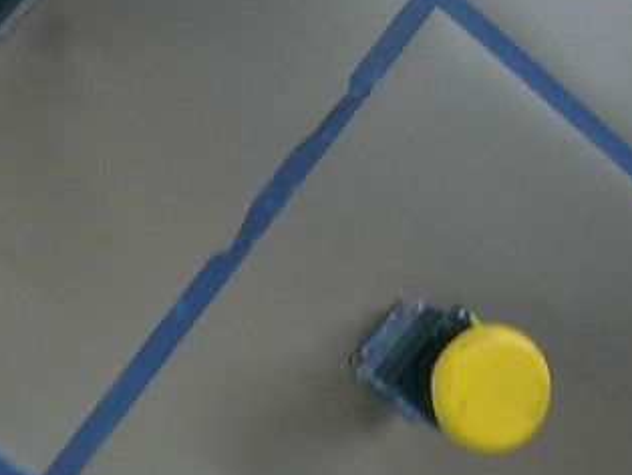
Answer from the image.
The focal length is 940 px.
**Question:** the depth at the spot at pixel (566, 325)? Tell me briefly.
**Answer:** Relative to the camera, the spot at pixel (566, 325) sits at a depth of 38.2 centimetres.

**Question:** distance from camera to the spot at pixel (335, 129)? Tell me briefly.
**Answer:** The spot at pixel (335, 129) sits 35.0 centimetres from the camera.

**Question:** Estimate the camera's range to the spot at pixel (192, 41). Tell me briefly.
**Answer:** The depth of the spot at pixel (192, 41) is 33.2 centimetres.

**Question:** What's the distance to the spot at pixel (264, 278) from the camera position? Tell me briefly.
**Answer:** In this image, the depth of the spot at pixel (264, 278) is roughly 34.4 centimetres.

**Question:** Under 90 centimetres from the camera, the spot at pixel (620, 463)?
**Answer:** Yep

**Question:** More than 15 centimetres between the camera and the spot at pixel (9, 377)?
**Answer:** Yep

